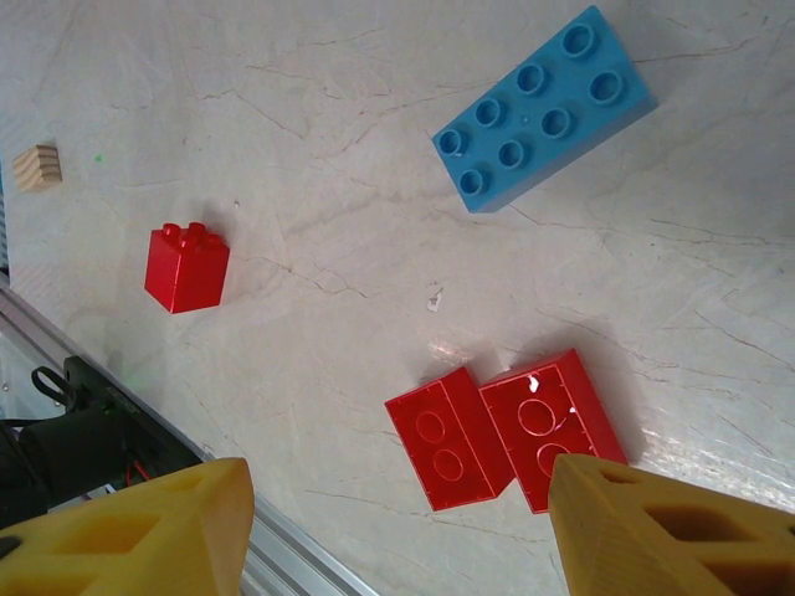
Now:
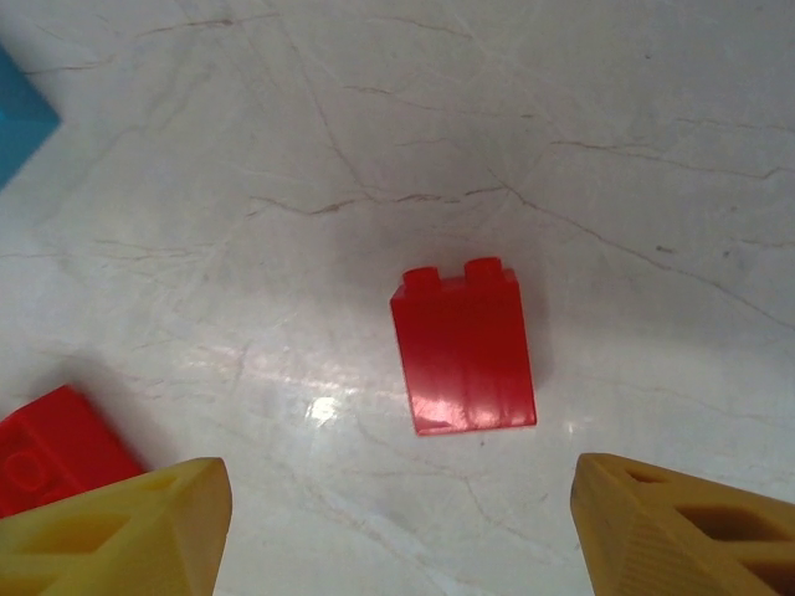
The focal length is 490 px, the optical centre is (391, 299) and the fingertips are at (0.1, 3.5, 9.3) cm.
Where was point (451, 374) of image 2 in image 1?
out of view
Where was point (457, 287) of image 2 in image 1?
out of view
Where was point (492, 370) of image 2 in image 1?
out of view
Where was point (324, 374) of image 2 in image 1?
out of view
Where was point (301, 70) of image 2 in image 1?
out of view
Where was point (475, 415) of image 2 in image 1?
out of view
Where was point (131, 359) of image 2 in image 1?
[645, 338]
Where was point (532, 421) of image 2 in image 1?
out of view
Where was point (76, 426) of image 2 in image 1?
[585, 389]
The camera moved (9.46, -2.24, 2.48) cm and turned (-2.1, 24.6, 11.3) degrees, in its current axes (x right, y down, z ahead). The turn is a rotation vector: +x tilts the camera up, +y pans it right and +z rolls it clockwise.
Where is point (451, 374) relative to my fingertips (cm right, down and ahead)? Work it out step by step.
Match in image 1: out of view, so can't triangulate
Depth ≈ 12.3 cm
Right of the camera = (x − centre x) × depth ÷ focal length = (451 − 391) × 12.3 ÷ 490 = 1.5 cm
Down from the camera = (y − centre y) × depth ÷ focal length = (374 − 299) × 12.3 ÷ 490 = 1.9 cm
From the fingertips = (right, down, depth) − fingertips = (1.5, 1.9, 12.3) − (0.1, 3.5, 9.3) = (1.4, -1.6, 3.0) cm
Between the fingers? no
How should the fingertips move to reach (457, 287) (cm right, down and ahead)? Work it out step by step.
Match in image 1: out of view, so can't triangulate
Depth ≈ 11.9 cm
Right of the camera = (x − centre x) × depth ÷ focal length = (457 − 391) × 11.9 ÷ 490 = 1.6 cm
Down from the camera = (y − centre y) × depth ÷ focal length = (287 − 299) × 11.9 ÷ 490 = -0.3 cm
From the fingertips = (right, down, depth) − fingertips = (1.6, -0.3, 11.9) − (0.1, 3.5, 9.3) = (1.5, -3.8, 2.6) cm
Between the fingers? no
